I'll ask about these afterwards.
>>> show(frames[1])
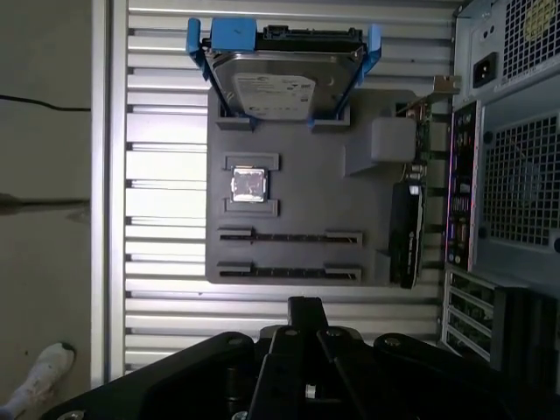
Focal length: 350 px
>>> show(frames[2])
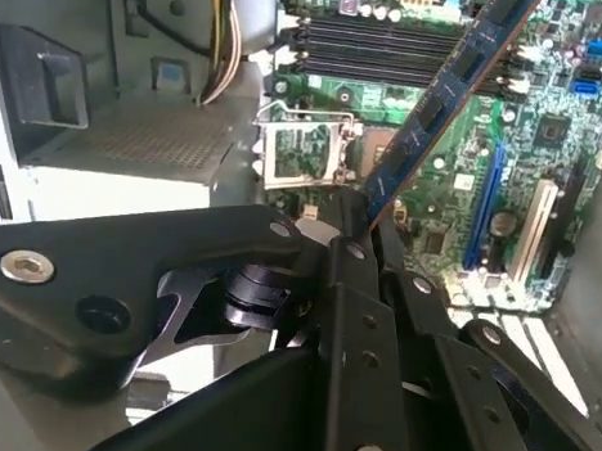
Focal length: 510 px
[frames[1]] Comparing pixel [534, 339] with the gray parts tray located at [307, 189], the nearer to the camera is pixel [534, 339].
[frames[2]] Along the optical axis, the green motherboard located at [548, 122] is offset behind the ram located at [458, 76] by 20.3 centimeters.
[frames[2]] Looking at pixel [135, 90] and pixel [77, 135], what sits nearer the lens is pixel [77, 135].
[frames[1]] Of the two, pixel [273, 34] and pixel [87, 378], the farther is pixel [87, 378].
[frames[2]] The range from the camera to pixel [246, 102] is 34.8 centimeters.
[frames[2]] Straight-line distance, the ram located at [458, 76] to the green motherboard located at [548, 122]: 24.1 centimeters.
